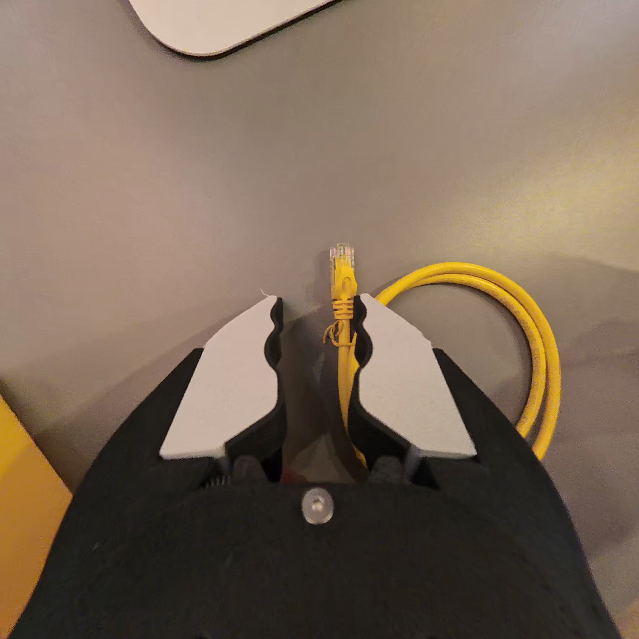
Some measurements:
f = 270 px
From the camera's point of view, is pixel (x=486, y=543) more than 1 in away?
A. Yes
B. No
A. Yes
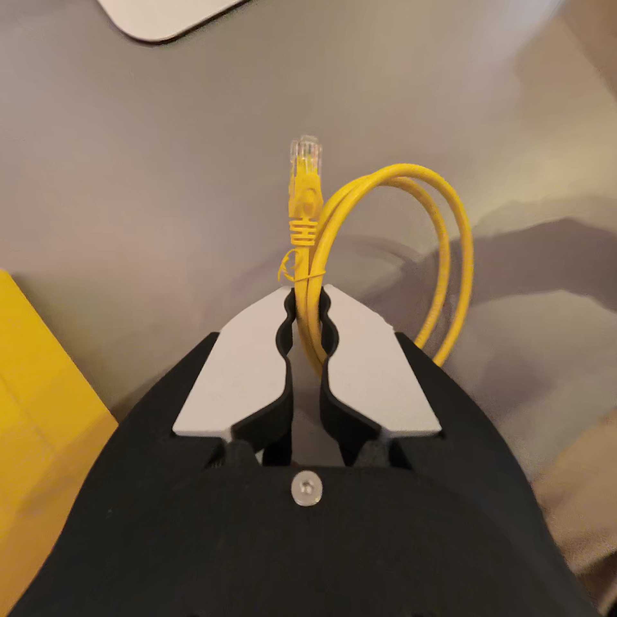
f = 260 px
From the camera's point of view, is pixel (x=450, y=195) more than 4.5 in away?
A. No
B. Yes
B. Yes
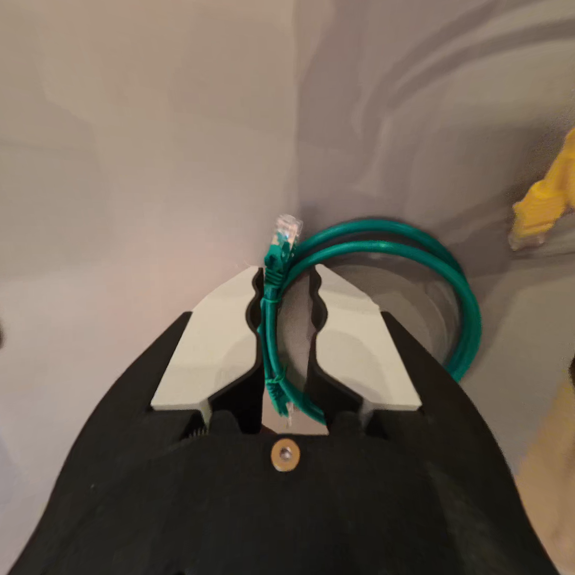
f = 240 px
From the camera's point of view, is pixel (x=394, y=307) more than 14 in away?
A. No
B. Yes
A. No
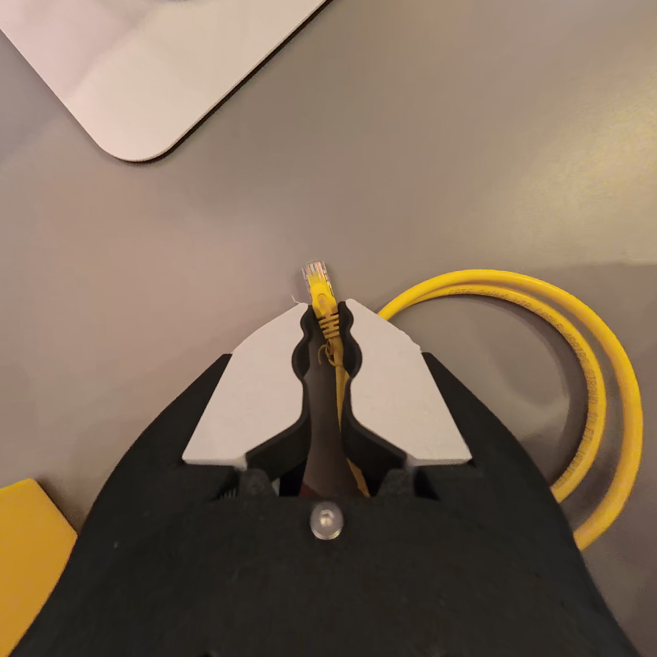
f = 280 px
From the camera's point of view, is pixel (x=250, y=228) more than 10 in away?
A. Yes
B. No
B. No
